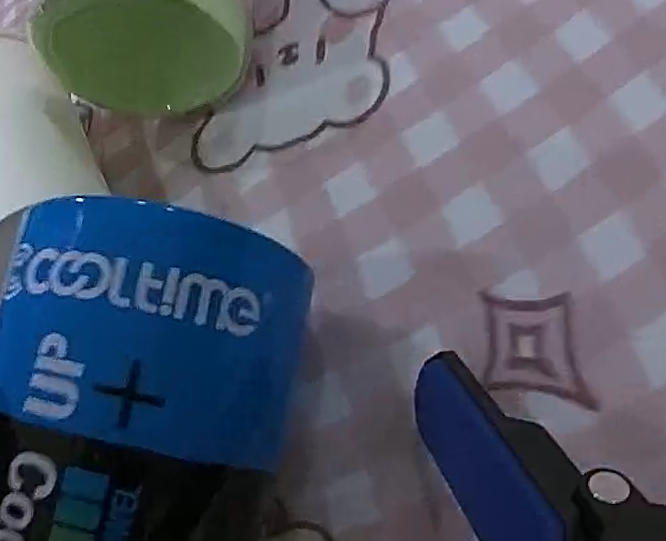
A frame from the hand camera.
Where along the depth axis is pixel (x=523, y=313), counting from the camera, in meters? The depth is 0.125 meters.
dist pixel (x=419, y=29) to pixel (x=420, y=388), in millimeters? Estimated: 97 millimeters.
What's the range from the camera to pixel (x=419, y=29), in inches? Roughly 6.4 inches from the viewpoint.
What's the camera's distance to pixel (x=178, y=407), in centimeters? Looks like 9.6 centimeters.
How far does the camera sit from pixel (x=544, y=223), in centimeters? Looks like 12.9 centimeters.
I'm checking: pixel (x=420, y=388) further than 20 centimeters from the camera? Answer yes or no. no
